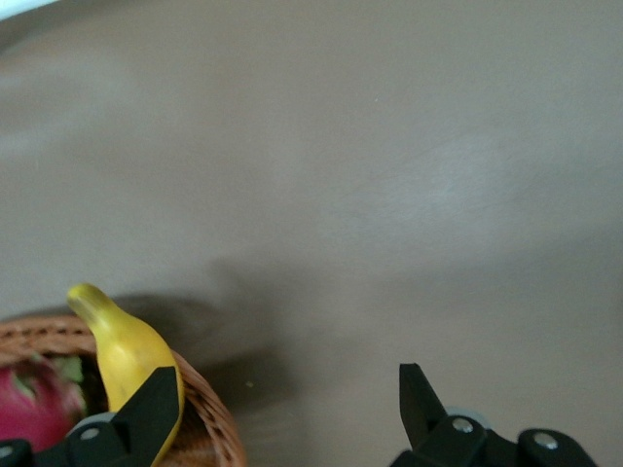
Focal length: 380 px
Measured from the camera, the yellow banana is 202 mm away.
